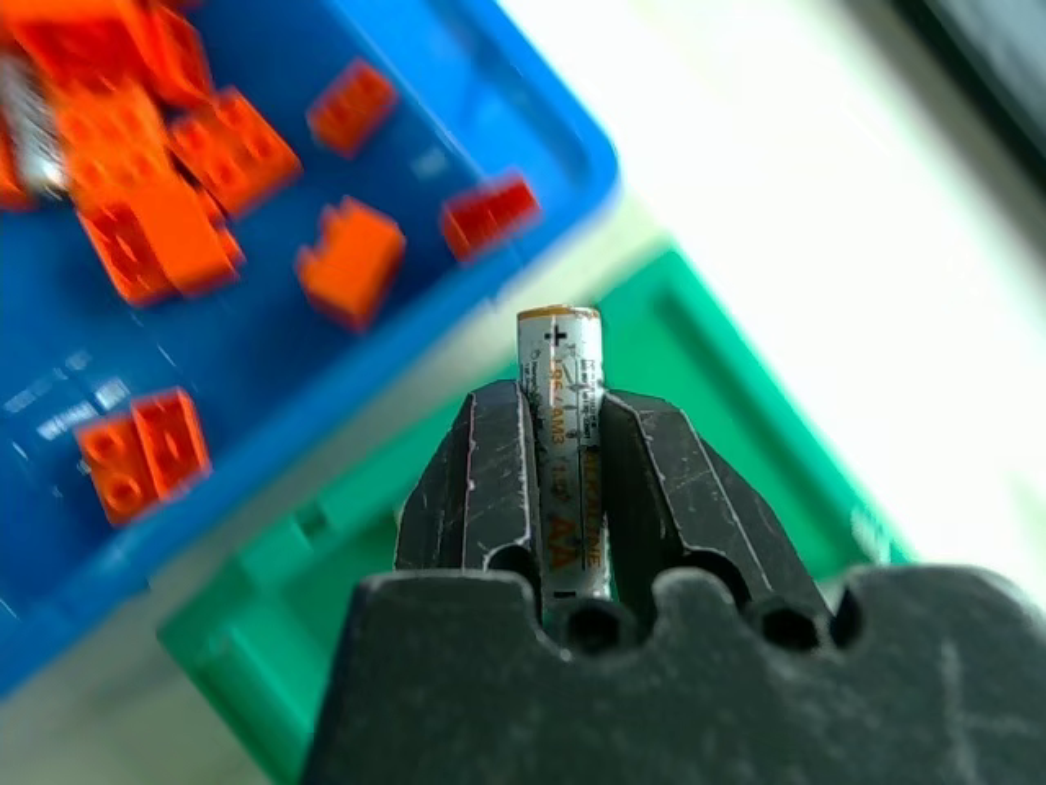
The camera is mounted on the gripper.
Q1. Does a rightward nudge carry the silver battery at (30, 143) toward the centre or away from the centre of the image?
A1. toward the centre

Q2. Poking the orange brick at (347, 277) so it drifts toward the silver battery at (30, 143): right or left side, as the camera sees it?
A2. right

Q3. Starting at the middle of the photo, does the path to the blue bin at (273, 375) head away from or towards the left border?
A3. towards

Q4. From which side should air be blown at the blue bin at (273, 375) to move it toward the photo's middle, right or left?
A4. left

